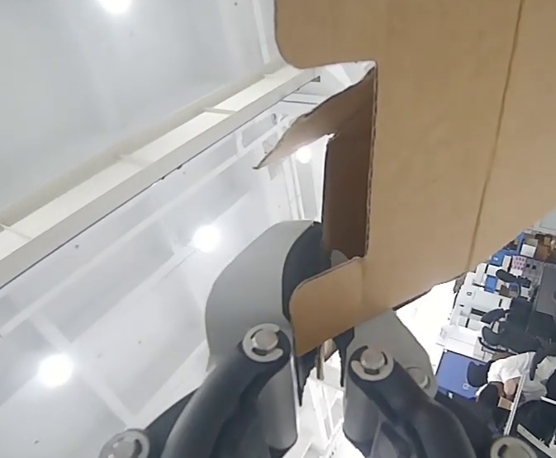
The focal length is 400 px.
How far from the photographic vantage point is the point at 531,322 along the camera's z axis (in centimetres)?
385.0

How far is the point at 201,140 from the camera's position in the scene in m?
7.160

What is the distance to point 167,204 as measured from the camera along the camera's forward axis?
27.990 feet

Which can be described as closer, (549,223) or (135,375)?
(549,223)

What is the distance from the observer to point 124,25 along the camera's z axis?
7.483 m

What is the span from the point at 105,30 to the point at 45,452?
796.6cm

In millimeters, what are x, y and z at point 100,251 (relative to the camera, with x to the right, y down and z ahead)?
(-3256, 418, 7538)

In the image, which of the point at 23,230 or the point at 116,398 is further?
the point at 116,398

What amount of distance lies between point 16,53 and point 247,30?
194.45 inches

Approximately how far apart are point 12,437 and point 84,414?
1.297 metres

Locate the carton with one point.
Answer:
(463, 90)

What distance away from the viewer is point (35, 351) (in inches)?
281.40

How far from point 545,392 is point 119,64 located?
8.042 m

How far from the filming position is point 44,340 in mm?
7200

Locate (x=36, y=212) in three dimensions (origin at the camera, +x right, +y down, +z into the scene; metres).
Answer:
(-3.317, -0.222, 5.713)

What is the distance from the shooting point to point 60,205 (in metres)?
5.781

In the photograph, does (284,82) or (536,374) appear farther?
(284,82)

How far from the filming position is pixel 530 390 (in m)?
2.758
